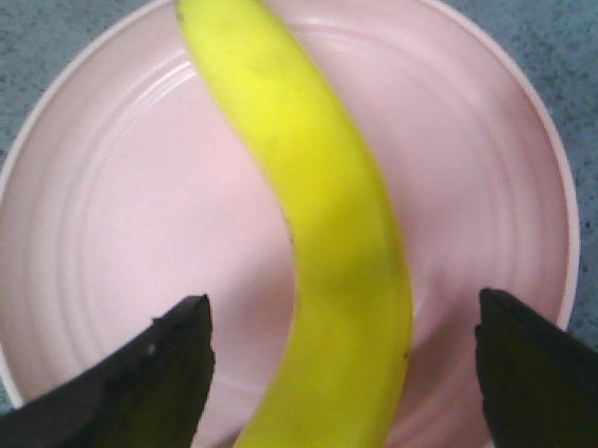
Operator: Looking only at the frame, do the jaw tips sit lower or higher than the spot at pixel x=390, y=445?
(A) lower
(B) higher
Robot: (B) higher
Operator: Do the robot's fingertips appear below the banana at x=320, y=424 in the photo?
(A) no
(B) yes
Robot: (A) no
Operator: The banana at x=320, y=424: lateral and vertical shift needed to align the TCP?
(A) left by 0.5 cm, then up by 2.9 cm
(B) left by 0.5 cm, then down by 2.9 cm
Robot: (B) left by 0.5 cm, then down by 2.9 cm
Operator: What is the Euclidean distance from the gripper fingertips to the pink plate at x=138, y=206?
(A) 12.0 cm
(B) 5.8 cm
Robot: (A) 12.0 cm
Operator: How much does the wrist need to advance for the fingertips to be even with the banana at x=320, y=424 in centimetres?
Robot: 1.1 cm
